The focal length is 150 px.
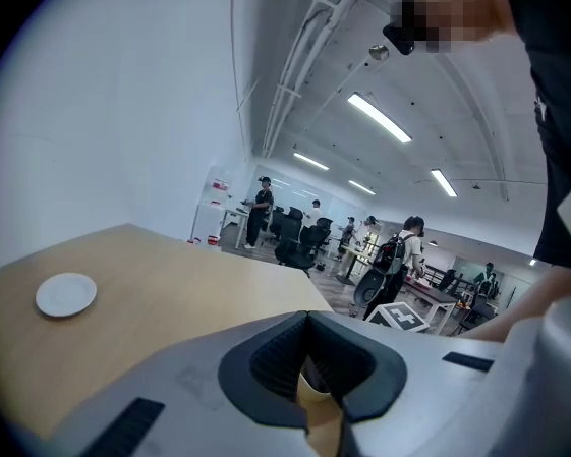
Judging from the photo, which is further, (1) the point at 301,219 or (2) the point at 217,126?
(1) the point at 301,219

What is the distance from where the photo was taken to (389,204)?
167.58 inches

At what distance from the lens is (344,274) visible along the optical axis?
3259 mm

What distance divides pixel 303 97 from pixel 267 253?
3.443m

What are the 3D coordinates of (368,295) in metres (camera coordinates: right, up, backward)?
(0.913, -0.745, -1.453)

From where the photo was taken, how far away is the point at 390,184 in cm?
437.9

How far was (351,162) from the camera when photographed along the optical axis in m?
4.299

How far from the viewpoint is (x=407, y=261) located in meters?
1.243

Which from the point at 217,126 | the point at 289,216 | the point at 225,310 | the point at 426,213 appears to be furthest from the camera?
the point at 426,213

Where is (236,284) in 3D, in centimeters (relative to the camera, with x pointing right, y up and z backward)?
(-16.8, -18.8, -49.5)

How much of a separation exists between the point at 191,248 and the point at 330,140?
4552 mm

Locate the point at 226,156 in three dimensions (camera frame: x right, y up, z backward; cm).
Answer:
(-85.9, 104.0, -207.1)

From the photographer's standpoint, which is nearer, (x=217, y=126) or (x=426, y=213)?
(x=217, y=126)

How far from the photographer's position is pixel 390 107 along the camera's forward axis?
197.2 centimetres

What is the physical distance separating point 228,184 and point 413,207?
4.862 metres

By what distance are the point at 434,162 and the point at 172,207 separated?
4790 millimetres

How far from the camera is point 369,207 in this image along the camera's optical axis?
4.671 meters

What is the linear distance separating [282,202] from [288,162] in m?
1.208

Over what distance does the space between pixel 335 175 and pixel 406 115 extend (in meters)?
2.680

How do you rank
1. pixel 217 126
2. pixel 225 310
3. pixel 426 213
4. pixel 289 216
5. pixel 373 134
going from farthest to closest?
1. pixel 426 213
2. pixel 373 134
3. pixel 289 216
4. pixel 217 126
5. pixel 225 310

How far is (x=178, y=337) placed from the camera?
228 millimetres

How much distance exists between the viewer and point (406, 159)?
3.056 metres

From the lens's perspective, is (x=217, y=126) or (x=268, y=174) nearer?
(x=217, y=126)
